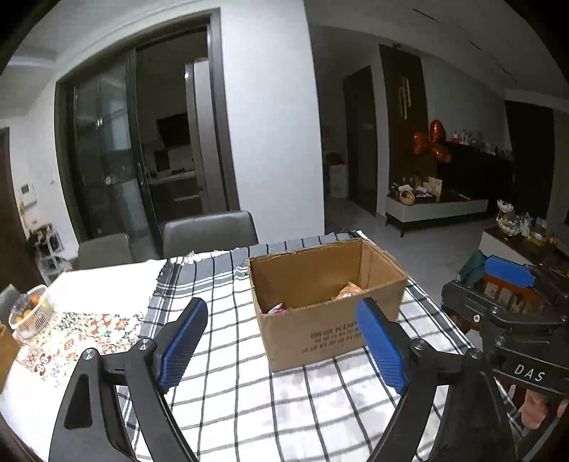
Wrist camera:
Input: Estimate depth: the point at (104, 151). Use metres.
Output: 1.189
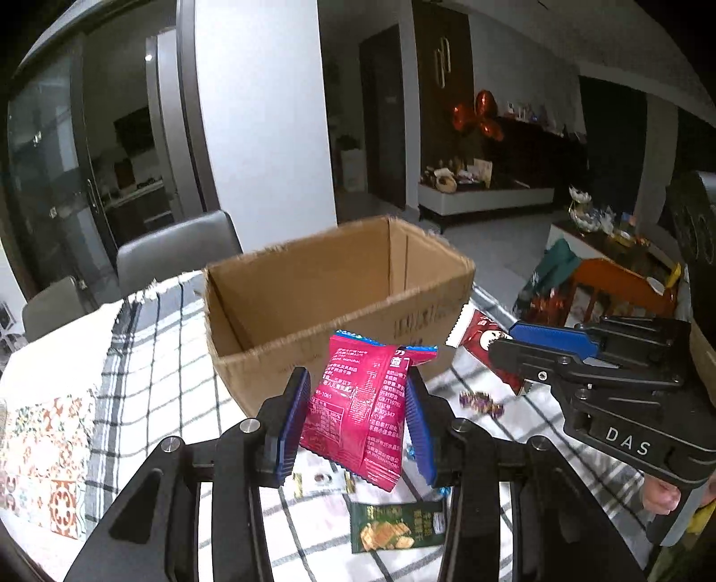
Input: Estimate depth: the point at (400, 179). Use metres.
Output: 2.715
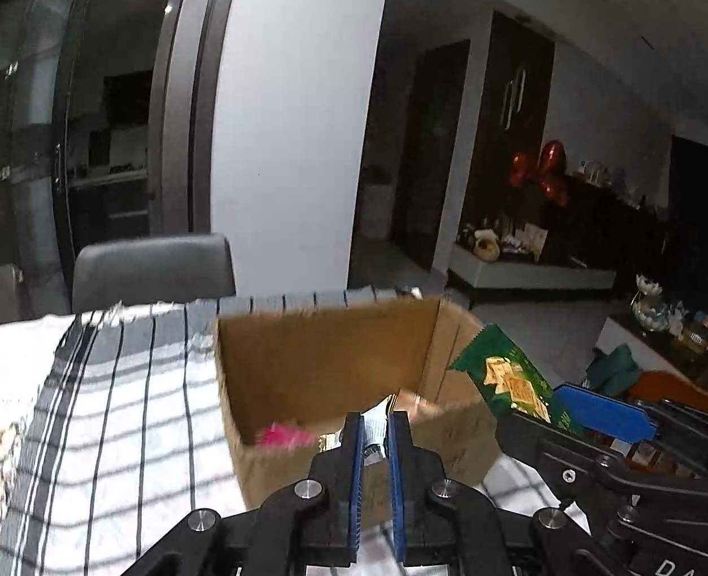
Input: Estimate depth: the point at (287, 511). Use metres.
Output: 0.066
